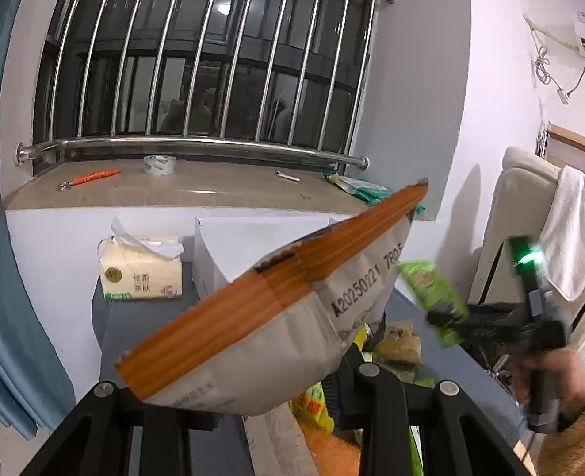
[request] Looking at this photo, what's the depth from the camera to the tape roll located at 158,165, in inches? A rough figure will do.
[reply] Looks like 26 in.
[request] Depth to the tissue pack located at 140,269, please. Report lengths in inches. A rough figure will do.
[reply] The camera is 14 in from the tissue pack located at 140,269.
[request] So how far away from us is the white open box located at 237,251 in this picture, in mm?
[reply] 482 mm, roughly.
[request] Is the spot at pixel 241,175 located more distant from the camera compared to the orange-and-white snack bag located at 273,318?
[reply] yep
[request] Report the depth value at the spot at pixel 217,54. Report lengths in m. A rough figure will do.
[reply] 0.77 m, roughly.
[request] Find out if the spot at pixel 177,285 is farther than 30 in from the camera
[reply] nope
